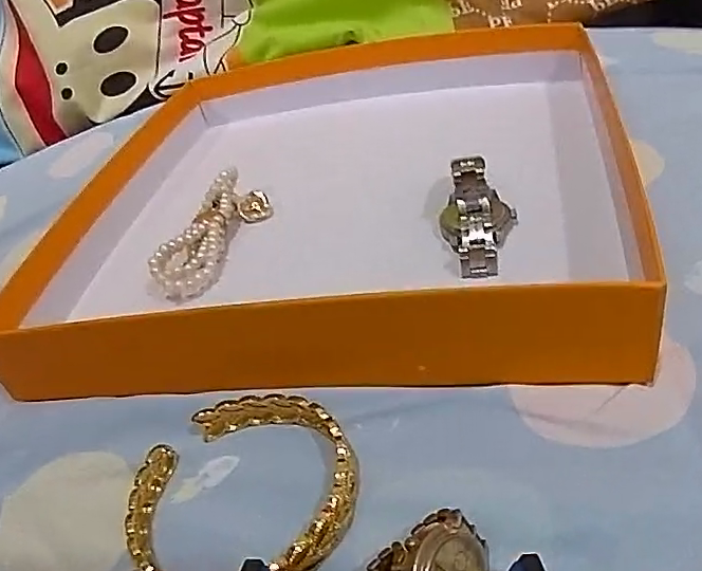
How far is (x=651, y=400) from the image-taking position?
14.7 centimetres

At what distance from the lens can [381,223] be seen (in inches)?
9.33

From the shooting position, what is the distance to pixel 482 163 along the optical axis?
22.8 cm

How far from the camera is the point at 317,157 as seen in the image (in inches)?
11.53

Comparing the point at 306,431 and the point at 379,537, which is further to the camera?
the point at 306,431

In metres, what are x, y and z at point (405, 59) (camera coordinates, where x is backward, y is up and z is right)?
(-0.324, 0.117, 0.026)

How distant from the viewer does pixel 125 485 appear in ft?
0.55

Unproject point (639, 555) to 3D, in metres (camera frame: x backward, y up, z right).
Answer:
(-0.116, -0.053, 0.059)

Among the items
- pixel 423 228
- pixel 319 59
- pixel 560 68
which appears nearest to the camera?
pixel 423 228

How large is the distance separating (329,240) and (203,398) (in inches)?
3.05

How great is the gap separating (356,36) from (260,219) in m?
0.23

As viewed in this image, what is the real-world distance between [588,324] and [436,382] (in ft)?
0.14

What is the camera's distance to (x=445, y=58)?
31.8 cm

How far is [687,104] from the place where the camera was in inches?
10.60

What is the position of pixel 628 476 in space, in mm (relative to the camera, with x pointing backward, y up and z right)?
(-132, -41, 62)

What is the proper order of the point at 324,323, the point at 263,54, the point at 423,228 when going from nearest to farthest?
the point at 324,323 → the point at 423,228 → the point at 263,54

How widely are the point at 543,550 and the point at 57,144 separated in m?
0.44

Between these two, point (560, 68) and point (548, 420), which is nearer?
point (548, 420)

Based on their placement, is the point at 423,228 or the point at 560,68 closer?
the point at 423,228

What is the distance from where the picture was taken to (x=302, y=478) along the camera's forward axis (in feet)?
0.50

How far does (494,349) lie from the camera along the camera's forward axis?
6.16 inches

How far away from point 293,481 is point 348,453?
0.055 feet

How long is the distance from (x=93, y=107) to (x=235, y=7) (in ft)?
0.42
